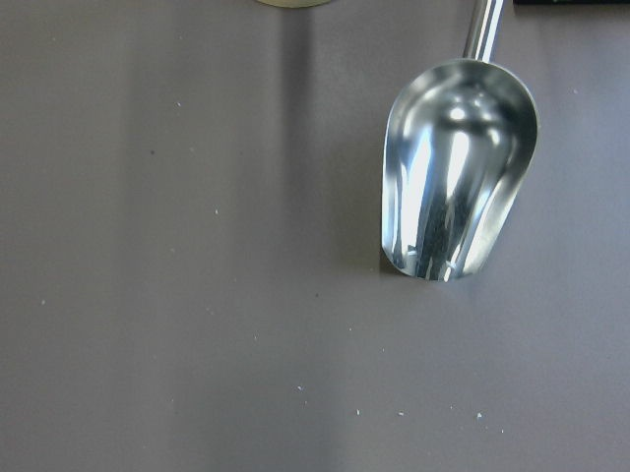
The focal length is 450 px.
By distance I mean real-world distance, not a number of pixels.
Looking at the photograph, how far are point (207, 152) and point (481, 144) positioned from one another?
0.198 m

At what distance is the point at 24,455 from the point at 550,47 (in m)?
0.483

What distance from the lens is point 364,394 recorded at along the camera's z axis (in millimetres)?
310

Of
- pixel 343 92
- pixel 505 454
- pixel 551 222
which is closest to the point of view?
pixel 505 454

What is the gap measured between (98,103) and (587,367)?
404mm

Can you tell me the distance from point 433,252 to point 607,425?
16.0 cm

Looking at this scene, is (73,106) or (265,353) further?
(73,106)

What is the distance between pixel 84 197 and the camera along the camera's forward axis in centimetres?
34.5

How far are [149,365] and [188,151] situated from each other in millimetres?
159

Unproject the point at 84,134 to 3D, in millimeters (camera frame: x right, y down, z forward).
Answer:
(-180, -78, 353)

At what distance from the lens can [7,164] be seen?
1.158ft

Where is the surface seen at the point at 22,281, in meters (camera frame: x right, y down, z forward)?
(-0.218, 0.035, 0.336)

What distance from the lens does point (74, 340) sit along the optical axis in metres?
0.327

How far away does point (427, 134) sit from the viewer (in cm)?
31.1

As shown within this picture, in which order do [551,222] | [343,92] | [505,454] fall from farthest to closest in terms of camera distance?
[343,92] > [551,222] > [505,454]

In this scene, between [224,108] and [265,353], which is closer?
[265,353]

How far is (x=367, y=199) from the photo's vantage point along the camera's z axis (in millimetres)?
332

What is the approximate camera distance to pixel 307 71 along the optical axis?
0.352 meters

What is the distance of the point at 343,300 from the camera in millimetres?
321

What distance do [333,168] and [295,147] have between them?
0.108 feet

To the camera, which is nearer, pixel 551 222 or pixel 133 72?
pixel 551 222

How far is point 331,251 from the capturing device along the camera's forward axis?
327 mm

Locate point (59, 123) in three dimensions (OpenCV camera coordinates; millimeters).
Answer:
(-201, -87, 356)
